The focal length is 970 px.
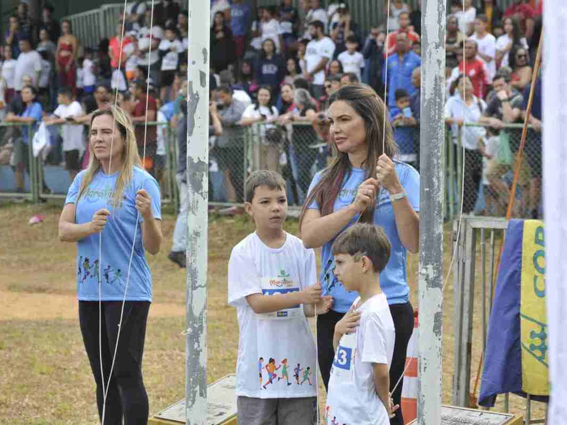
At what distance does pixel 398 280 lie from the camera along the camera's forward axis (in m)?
3.86

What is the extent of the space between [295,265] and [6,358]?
411 centimetres

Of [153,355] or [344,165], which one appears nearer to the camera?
[344,165]

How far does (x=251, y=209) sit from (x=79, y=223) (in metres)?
0.93

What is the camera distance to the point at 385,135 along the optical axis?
3.90 m

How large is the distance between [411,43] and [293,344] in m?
9.00

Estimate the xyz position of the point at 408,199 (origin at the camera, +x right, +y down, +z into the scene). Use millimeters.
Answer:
(473, -49, 3688)

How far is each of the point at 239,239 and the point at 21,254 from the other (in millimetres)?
3280

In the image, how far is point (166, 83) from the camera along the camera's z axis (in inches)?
634

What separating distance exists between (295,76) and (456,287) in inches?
376

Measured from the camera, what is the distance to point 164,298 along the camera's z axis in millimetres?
10274

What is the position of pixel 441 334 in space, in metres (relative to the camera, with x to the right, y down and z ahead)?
(0.54, 0.42, 3.34)

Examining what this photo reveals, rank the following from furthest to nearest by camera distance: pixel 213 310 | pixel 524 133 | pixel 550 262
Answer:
pixel 213 310, pixel 524 133, pixel 550 262

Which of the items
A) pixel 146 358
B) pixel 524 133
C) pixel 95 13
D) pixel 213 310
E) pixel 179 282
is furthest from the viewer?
pixel 95 13

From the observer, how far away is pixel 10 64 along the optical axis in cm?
1797

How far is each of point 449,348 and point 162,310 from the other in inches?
124

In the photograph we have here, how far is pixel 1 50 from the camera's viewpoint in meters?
19.1

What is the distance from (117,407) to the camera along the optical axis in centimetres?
454

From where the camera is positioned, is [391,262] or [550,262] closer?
[550,262]

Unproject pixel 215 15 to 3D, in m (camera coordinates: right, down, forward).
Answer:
(-1.20, -3.48, 17.18)

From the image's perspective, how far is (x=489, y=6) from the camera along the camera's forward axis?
13599 millimetres

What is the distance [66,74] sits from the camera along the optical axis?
18.0m
